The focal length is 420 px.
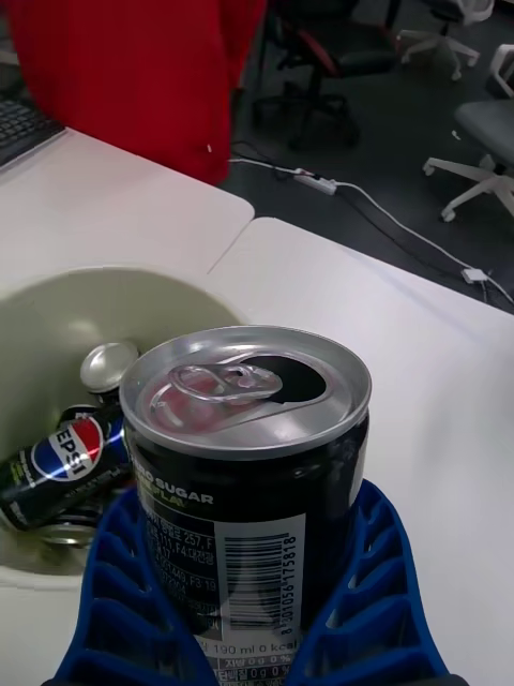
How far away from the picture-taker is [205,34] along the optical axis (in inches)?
25.68

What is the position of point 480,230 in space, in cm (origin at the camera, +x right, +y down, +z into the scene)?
(114.4, -58.2, 212.8)

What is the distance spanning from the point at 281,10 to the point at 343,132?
2.398 ft

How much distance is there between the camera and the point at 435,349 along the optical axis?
1.954 feet

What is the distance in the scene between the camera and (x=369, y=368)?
564mm

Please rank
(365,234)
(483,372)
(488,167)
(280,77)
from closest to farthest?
(483,372), (365,234), (488,167), (280,77)

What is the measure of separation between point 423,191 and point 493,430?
207.4 centimetres

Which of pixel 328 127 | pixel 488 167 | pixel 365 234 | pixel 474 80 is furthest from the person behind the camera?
pixel 474 80

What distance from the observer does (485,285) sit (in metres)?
1.919

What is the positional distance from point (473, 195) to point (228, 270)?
1989mm

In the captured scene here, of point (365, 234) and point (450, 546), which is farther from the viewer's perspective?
point (365, 234)

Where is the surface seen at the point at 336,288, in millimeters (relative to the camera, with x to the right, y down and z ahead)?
(124, -86, 642)

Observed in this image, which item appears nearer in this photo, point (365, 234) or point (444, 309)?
point (444, 309)

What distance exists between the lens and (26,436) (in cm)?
34.4

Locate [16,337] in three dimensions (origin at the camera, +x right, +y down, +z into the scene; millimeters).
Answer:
(-171, -6, 300)

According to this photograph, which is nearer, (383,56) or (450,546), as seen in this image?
(450,546)

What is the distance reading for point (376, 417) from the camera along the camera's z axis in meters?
0.521

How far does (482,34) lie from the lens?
12.160 feet

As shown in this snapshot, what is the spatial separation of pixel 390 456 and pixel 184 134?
659 millimetres

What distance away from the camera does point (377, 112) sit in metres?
2.743

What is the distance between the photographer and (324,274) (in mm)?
656

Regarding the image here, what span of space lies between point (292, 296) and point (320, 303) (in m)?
0.042

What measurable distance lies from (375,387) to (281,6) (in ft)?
7.417
